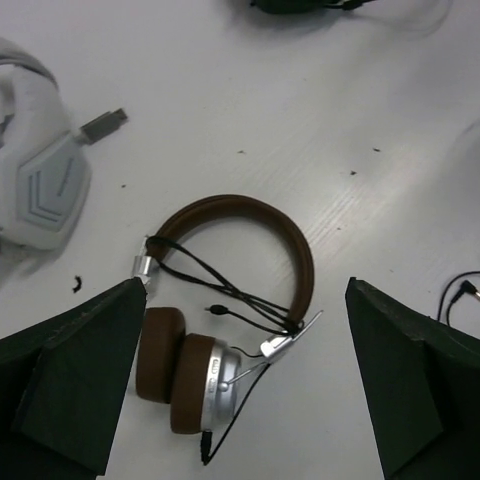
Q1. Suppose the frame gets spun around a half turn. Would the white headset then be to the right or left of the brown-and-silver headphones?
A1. Right.

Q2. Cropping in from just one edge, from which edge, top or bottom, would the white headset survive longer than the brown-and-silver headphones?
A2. Bottom.

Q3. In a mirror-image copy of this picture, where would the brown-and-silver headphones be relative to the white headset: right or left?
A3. Left.

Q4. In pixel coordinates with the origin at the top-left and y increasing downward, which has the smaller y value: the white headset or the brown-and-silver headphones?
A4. The white headset.

